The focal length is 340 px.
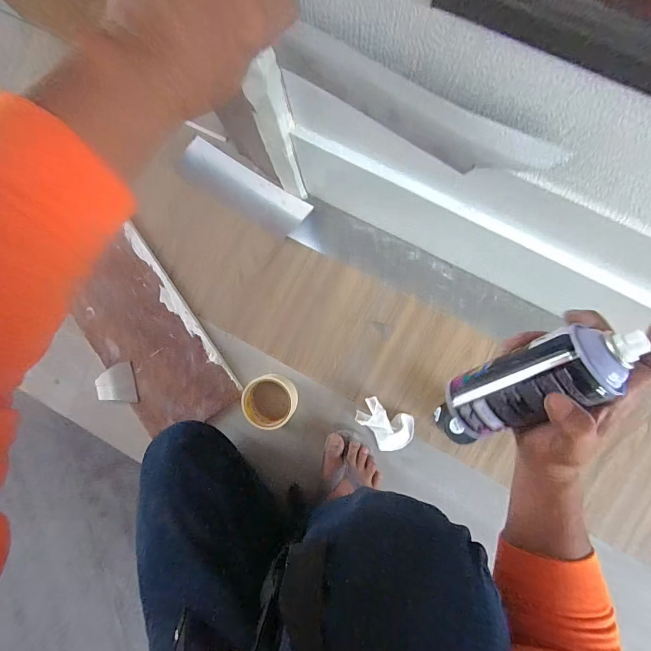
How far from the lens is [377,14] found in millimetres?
252

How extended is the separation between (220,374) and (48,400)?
367 mm

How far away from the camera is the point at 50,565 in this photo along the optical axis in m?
0.63

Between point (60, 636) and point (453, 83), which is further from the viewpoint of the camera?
point (60, 636)

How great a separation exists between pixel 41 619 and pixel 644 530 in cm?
113.3

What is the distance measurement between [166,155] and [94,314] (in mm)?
325

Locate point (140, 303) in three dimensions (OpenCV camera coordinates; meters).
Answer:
(-0.346, -0.039, 0.625)

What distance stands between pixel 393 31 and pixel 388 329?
427 millimetres

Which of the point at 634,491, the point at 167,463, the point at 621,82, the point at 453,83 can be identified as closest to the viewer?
the point at 621,82

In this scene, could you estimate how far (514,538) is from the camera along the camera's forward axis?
36.0 cm

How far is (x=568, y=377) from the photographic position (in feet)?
0.89

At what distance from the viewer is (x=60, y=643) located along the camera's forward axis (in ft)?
2.05

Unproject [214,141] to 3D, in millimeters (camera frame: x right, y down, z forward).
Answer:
(-204, -333, 632)

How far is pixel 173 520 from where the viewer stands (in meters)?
0.44

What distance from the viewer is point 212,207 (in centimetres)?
64.2

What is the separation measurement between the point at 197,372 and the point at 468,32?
22.93 inches

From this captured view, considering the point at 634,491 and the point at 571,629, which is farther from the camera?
the point at 634,491

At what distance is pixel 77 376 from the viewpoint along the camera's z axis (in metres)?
0.65

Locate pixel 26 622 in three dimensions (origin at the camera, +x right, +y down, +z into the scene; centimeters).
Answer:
(-59.3, 58.9, 62.5)

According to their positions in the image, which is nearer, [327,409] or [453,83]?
[453,83]

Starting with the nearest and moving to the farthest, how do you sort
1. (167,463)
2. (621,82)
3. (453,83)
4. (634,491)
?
(621,82) → (453,83) → (167,463) → (634,491)

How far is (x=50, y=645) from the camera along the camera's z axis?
0.62 meters

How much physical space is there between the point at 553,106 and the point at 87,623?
104.6cm
